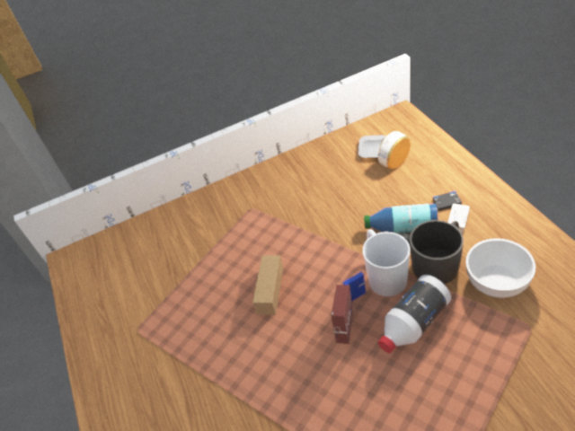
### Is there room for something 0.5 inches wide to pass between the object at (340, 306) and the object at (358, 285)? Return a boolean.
True

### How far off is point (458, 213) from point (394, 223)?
About 5.7 inches

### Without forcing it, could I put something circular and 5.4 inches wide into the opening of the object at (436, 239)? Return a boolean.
False

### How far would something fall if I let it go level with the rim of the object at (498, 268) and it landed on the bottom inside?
About 2.0 inches

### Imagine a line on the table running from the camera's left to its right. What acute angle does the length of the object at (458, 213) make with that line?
About 68°

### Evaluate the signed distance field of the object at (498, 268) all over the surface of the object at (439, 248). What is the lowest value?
About 0.4 inches

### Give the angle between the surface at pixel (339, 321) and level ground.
About 89°

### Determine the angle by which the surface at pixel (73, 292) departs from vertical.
About 90°

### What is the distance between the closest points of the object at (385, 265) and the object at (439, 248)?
About 0.3 inches

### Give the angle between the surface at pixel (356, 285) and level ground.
About 89°

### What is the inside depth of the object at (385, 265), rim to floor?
About 3.7 inches

